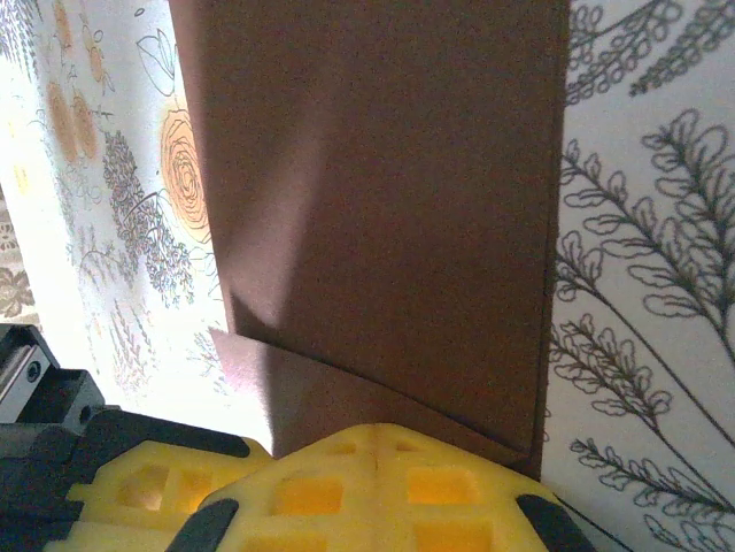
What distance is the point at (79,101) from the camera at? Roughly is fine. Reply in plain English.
19 centimetres, roughly.

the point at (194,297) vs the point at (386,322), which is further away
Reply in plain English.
That's the point at (194,297).

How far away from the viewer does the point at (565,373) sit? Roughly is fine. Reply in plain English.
It's roughly 6 centimetres from the lens.

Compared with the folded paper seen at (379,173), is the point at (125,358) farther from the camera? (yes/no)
Yes

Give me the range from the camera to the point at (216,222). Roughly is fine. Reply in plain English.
I'd say 12 centimetres.

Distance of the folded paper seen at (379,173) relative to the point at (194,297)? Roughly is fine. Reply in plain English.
10 centimetres

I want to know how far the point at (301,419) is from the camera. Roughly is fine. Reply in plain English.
Roughly 12 centimetres.

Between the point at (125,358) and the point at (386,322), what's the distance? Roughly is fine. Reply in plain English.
Straight line: 23 centimetres.

